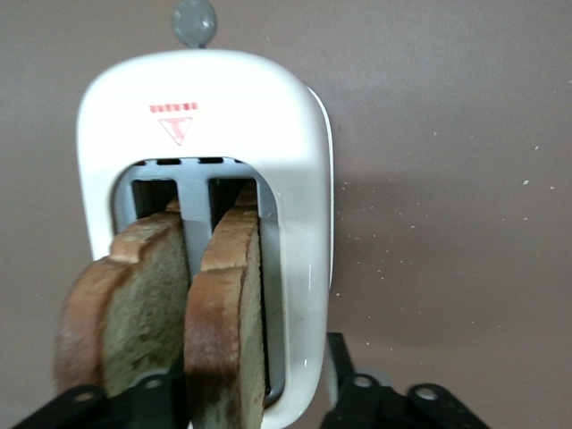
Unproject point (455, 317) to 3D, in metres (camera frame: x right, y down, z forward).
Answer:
(0.166, 0.099, 0.342)

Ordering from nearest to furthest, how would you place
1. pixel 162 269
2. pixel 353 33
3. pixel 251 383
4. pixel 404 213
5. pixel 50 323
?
pixel 251 383
pixel 162 269
pixel 353 33
pixel 404 213
pixel 50 323

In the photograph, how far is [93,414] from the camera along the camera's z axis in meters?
0.103

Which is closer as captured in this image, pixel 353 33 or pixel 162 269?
pixel 162 269

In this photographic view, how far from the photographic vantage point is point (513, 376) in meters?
0.351

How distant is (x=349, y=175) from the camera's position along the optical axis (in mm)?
320

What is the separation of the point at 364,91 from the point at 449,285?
20.0cm

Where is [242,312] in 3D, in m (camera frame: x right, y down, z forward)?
(-0.017, 0.034, 0.125)

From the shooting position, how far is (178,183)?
0.176 metres

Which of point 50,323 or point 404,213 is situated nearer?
point 404,213

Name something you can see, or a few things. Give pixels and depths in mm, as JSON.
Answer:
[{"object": "toaster", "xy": [295, 224], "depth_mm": 168}]

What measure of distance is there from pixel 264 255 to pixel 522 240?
10.47 inches

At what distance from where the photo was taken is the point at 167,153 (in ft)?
0.550

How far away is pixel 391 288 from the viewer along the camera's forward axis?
342mm

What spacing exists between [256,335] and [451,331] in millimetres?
269

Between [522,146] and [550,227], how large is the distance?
0.080 metres

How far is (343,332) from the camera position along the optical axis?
36.1 cm

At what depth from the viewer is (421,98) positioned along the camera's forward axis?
29.6 cm
